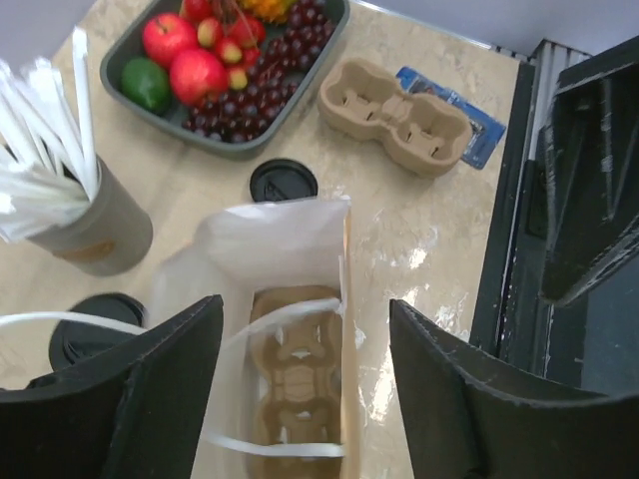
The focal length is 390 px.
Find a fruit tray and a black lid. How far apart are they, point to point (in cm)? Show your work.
Fruit tray: at (127, 47), depth ≈ 53.2 cm
Black lid: at (281, 180), depth ≈ 54.2 cm
Difference in the image plane ≈ 28.0 cm
Depth difference = 54.2 − 53.2 = 1.0 cm
Distance = √(difference in the image plane² + depth difference²) = √(28.0² + 1.0²) = 28.0 cm
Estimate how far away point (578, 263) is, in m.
0.135
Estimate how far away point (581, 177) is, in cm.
14.3
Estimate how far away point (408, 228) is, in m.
0.554
